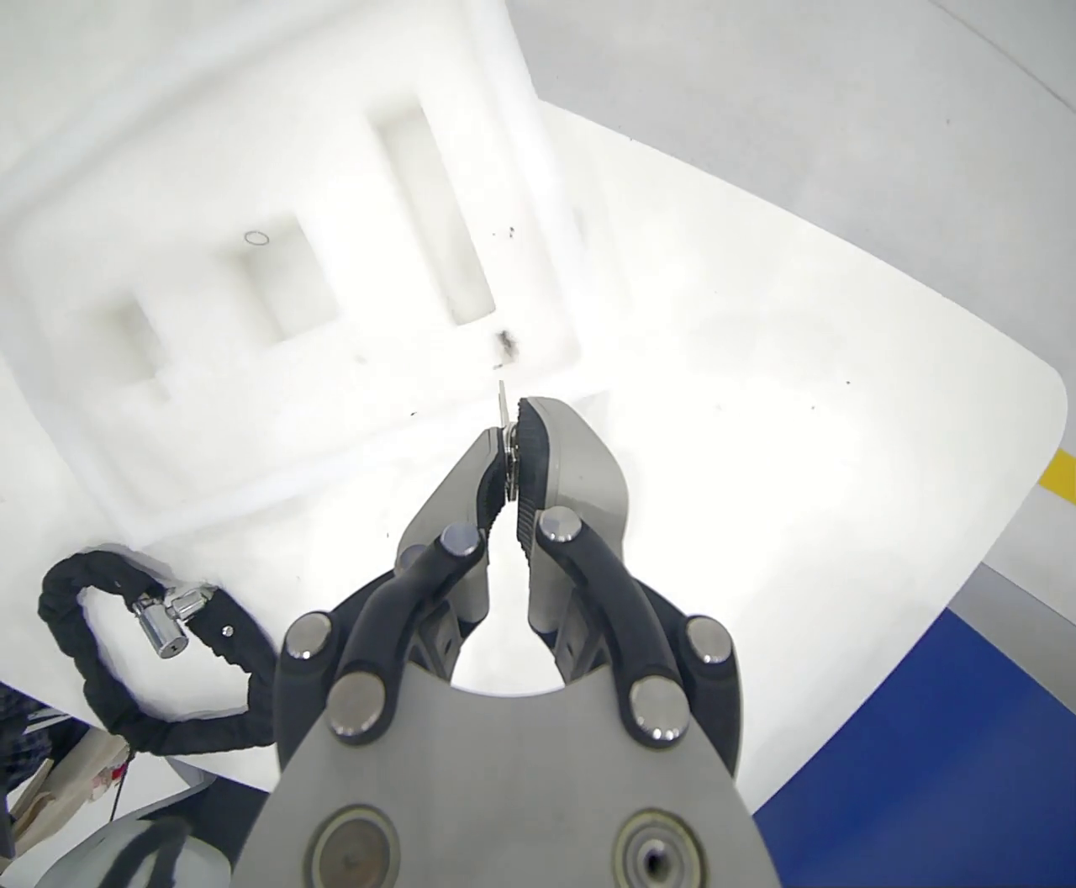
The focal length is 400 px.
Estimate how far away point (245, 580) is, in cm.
28.2
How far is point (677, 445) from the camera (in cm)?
24.9
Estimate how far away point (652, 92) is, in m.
0.608
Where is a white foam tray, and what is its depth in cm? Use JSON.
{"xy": [207, 371], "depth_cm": 20.4}
